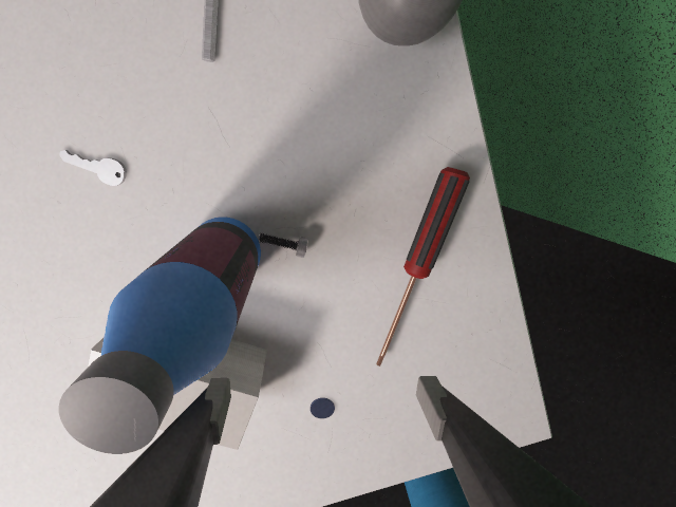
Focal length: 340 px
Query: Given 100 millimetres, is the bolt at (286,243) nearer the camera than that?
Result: No.
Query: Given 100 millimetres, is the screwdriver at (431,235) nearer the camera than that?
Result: No.
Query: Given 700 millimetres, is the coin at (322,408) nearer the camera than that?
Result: Yes.
